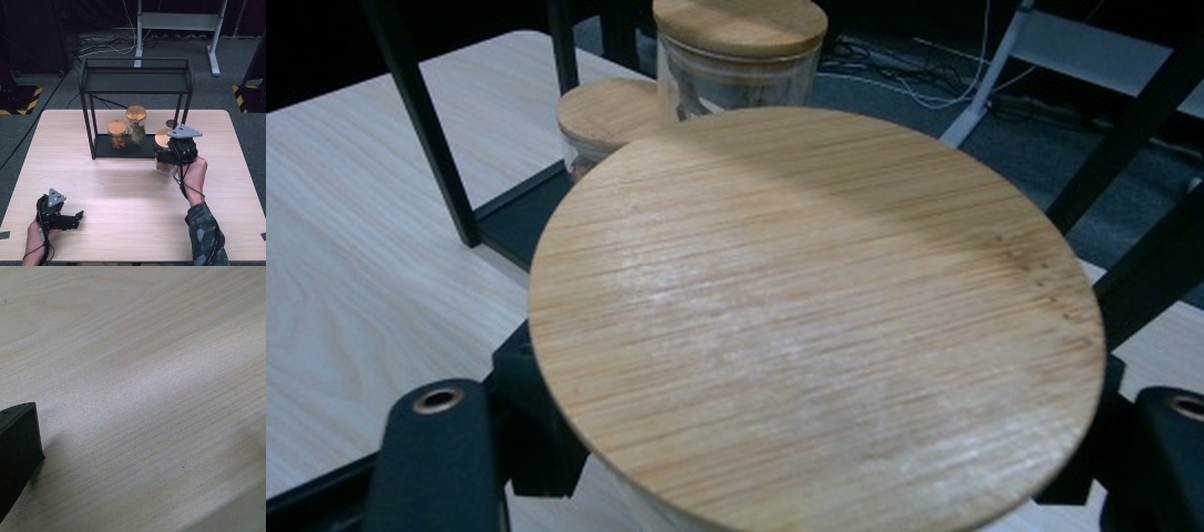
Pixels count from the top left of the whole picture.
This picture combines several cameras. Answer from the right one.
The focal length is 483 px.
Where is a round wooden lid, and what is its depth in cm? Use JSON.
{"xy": [816, 309], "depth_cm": 6.6}
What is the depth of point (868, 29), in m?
2.11
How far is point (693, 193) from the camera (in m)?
0.08
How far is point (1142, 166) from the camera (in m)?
1.68
